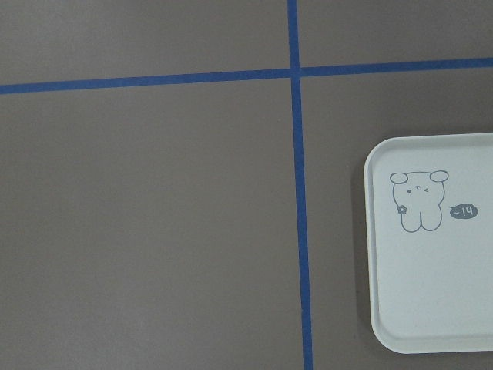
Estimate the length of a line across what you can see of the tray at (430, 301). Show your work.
Physical size ≈ 22.1 cm
Opposite edges: (428, 136), (428, 352)
Size in the image = 352 - 136 = 216 px
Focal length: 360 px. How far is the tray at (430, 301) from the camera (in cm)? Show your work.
Distance from the camera = focal length * physical size / size in the image = 360 * 22.1 / 216 = 36.8 cm
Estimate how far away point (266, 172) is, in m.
0.376
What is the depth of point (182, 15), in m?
0.378
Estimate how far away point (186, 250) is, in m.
0.381
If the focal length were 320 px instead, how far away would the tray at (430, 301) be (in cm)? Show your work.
Distance from the camera = focal length * physical size / size in the image = 320 * 22.1 / 216 = 32.7 cm
